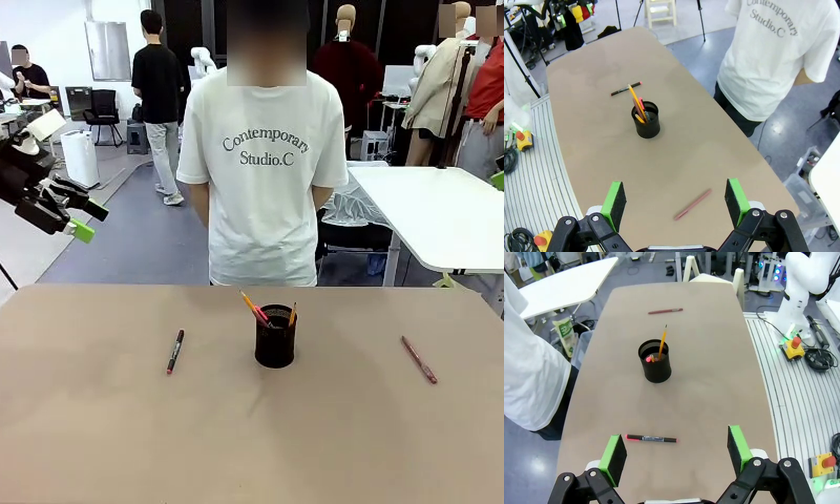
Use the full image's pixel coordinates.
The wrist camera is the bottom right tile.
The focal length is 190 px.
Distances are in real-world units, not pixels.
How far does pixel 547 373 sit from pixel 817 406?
105.4cm

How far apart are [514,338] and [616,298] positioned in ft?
1.693

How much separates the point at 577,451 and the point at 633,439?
0.172 meters

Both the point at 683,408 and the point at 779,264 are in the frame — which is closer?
the point at 683,408

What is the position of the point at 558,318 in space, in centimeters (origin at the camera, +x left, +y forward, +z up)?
(173.0, 236.5, 95.7)

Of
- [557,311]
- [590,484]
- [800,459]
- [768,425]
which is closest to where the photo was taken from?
[590,484]

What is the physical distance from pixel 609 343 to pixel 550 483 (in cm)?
142.2

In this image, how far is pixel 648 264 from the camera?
294.4cm

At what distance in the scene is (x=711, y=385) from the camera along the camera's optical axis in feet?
1.790

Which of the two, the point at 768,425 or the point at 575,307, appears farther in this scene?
the point at 575,307

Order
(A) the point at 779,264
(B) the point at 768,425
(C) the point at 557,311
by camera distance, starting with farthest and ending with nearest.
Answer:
(C) the point at 557,311, (A) the point at 779,264, (B) the point at 768,425

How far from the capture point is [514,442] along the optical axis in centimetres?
141.2

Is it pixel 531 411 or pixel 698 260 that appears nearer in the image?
pixel 531 411

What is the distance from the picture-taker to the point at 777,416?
2.019 ft

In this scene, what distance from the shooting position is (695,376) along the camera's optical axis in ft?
1.853

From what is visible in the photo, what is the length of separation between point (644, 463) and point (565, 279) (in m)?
1.354

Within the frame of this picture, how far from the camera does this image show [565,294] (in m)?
0.932

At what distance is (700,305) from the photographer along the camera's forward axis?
0.747m

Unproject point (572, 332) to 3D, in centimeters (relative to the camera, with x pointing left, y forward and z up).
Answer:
(107.6, 176.1, 52.6)

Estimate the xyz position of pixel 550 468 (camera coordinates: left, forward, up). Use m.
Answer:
(1.079, 1.290, -0.750)

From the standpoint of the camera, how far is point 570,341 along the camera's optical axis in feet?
5.805

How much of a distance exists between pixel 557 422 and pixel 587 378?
306mm

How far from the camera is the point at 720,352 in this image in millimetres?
606
